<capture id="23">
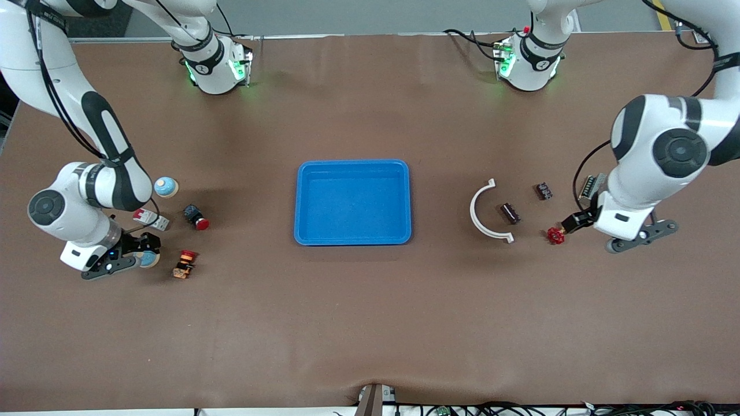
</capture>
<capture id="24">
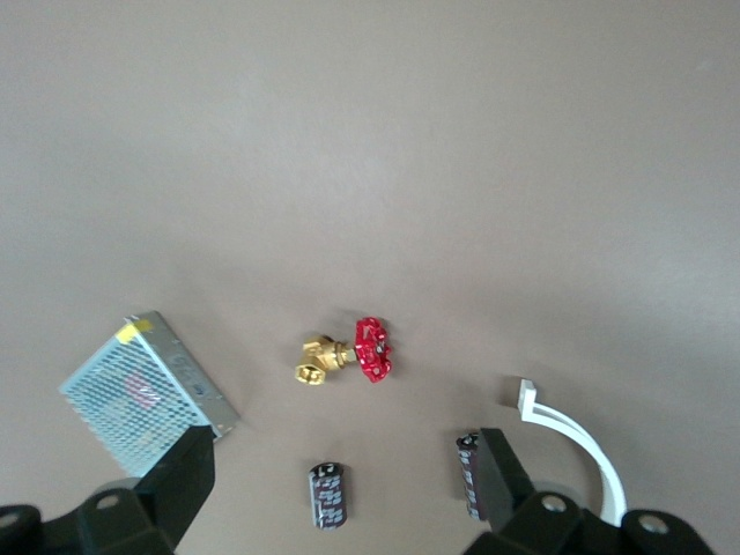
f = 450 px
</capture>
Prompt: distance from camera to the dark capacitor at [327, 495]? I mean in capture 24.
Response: around 14.8 inches

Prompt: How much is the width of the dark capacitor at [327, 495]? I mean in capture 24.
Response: around 1.2 inches

